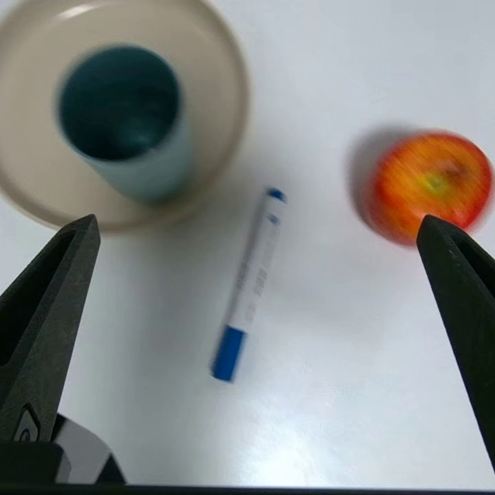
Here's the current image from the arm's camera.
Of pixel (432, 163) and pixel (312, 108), pixel (312, 108) is lower.
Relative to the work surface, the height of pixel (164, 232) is 0 millimeters.
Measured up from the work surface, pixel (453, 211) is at 67 millimeters.
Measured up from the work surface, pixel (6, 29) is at 16 millimeters.
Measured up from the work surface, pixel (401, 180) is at 66 millimeters.
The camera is 342 millimeters above the work surface.
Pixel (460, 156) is 66 millimeters above the work surface.
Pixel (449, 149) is 66 millimeters above the work surface.
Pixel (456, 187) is 67 millimeters above the work surface.
